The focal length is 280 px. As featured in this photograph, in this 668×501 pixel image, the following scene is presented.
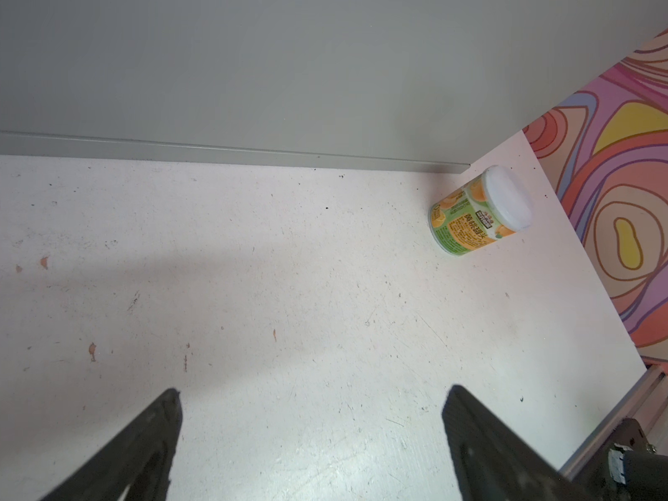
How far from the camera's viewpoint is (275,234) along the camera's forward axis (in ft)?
0.858

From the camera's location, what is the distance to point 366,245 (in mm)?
314

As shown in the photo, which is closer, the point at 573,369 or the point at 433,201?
the point at 433,201

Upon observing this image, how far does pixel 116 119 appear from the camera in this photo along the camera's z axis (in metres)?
0.181

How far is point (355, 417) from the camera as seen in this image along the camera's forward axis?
9.60 inches

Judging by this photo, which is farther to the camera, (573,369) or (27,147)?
(573,369)

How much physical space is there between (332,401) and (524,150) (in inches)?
25.25

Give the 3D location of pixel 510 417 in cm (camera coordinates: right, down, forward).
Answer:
(19.7, 17.6, 33.8)

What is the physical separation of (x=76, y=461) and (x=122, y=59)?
21.7 centimetres

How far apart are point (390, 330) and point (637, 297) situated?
600mm

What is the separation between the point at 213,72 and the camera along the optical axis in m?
0.174

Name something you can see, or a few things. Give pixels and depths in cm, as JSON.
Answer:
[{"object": "tabletop", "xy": [255, 282], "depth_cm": 23.7}]

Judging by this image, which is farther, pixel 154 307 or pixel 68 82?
pixel 154 307

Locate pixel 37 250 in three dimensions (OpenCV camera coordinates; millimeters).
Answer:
(-196, 0, 169)

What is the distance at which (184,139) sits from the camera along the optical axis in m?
0.218

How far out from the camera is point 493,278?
1.351 ft

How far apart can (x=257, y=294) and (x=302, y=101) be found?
0.152 meters

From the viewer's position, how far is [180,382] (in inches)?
7.39
